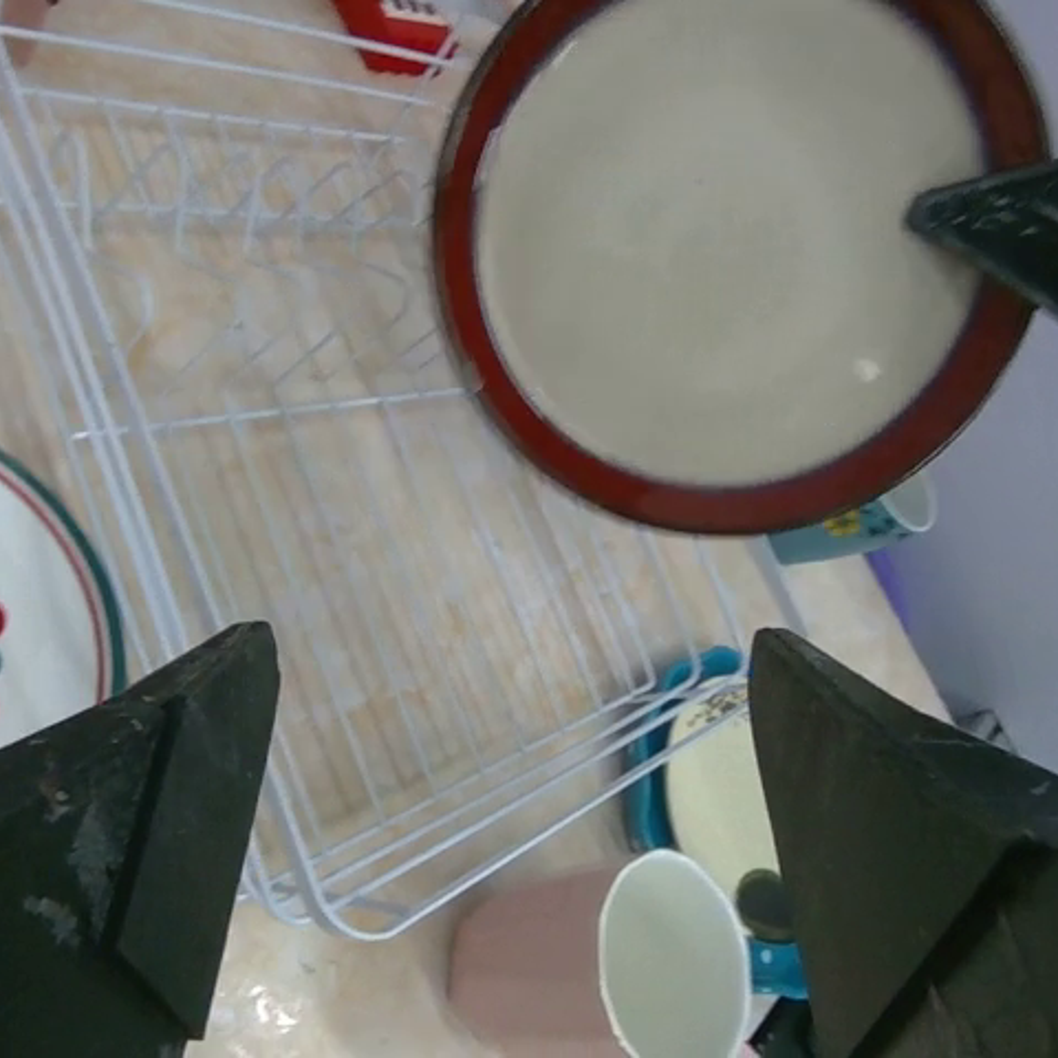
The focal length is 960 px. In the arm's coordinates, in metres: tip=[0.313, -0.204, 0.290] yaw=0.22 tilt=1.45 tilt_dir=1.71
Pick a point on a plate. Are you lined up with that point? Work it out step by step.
Plate: pixel (693, 285)
Where the gripper would land, going straight down: (53, 909)
Error right in the image ≈ 0.104 m
Error up in the image ≈ 0.177 m
Image right, in the arm's axes = (cos(yaw), sin(yaw)) = (cos(0.22), sin(0.22)) = (0.976, 0.218)
Image up, in the arm's axes = (-sin(yaw), cos(yaw)) = (-0.218, 0.976)
Move = error right · image right + error up · image up = 0.104 · (0.976, 0.218) + 0.177 · (-0.218, 0.976) = (0.063, 0.195) m
Goal = tip + move = (0.313, -0.204) + (0.063, 0.195) = (0.376, -0.009) m
Length of the move = √(0.063² + 0.195²) = 0.205 m
Lined up (within 0.02 m)? 0.205 ≥ 0.02, so no
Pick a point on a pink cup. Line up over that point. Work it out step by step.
Pink cup: pixel (596, 957)
Where the gripper would land, going straight down: (53, 909)
Error right in the image ≈ 0.161 m
Error up in the image ≈ -0.013 m
Image right, in the arm's axes = (cos(yaw), sin(yaw)) = (cos(0.22), sin(0.22)) = (0.976, 0.218)
Image up, in the arm's axes = (-sin(yaw), cos(yaw)) = (-0.218, 0.976)
Move = error right · image right + error up · image up = 0.161 · (0.976, 0.218) + (-0.013) · (-0.218, 0.976) = (0.160, 0.022) m
Goal = tip + move = (0.313, -0.204) + (0.160, 0.022) = (0.473, -0.182) m
Length of the move = √(0.160² + 0.022²) = 0.162 m
Already lined up (within 0.02 m)? 0.162 ≥ 0.02, so no
